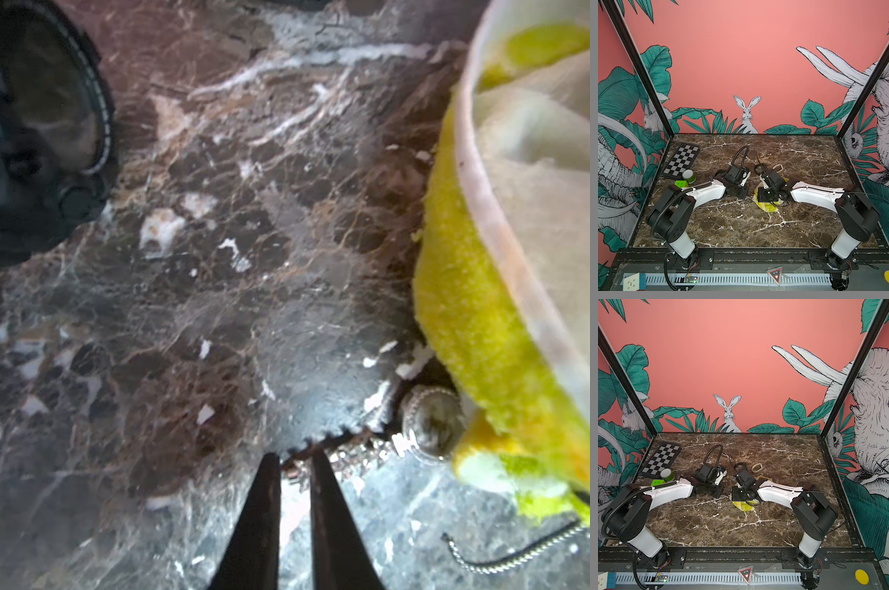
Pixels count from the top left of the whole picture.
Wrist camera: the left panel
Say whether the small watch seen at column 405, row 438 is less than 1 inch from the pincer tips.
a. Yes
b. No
b. No
